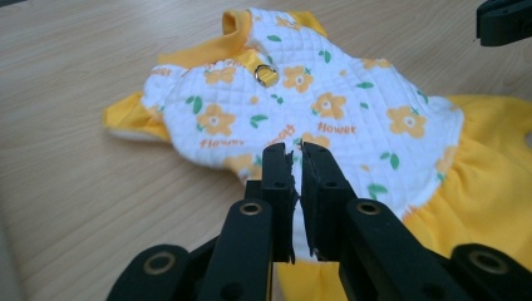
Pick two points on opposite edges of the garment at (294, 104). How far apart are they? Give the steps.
Physical span ≈ 25.4 cm
Edge pixels: (162, 55), (458, 165)
Apparent span = √((458 − 162)² + (165 − 55)²) = 316 px
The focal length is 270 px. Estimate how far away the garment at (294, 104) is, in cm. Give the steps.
Distance = focal length × physical span / apparent span = 270 × 25.4 / 316 = 21.7 cm
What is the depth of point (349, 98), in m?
0.222
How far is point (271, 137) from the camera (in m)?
0.203
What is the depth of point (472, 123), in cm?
20.4
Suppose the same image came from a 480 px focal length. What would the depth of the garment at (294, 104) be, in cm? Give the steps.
Distance = focal length × physical span / apparent span = 480 × 25.4 / 316 = 38.6 cm
